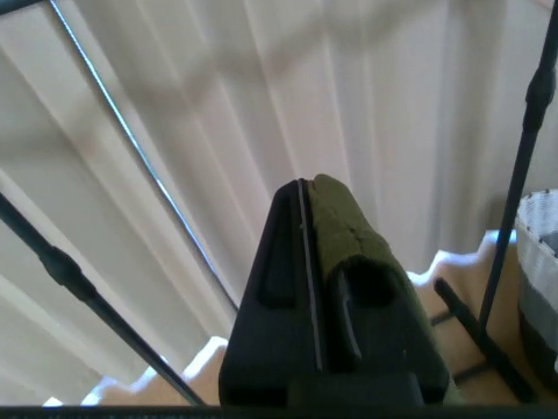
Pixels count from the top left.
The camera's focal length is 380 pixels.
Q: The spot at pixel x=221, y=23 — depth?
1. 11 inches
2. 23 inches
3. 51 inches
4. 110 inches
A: 2
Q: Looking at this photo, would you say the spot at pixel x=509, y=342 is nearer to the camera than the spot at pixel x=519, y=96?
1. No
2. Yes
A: 1
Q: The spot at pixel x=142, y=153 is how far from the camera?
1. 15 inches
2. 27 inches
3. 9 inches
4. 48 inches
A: 2
